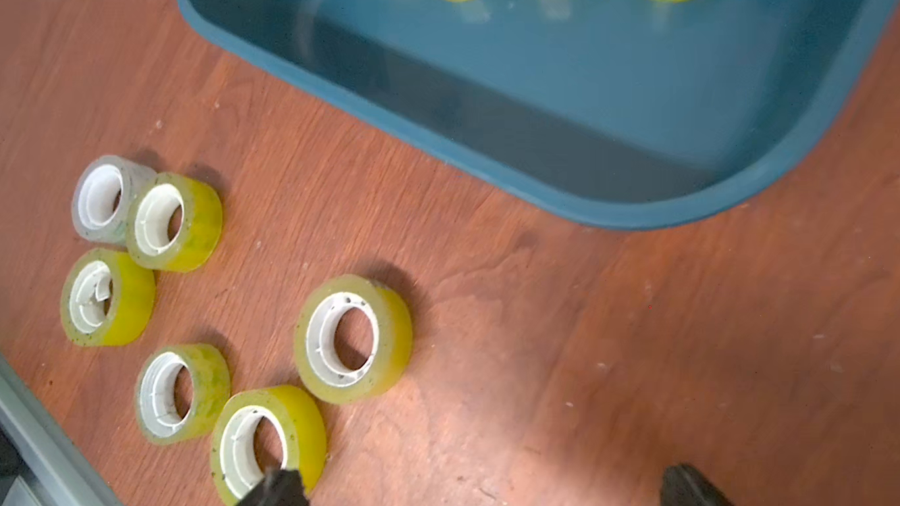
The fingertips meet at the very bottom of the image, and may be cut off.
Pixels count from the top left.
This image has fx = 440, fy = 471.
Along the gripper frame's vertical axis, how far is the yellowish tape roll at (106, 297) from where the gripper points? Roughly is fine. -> 2 inches down
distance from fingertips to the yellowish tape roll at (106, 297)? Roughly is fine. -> 10 inches
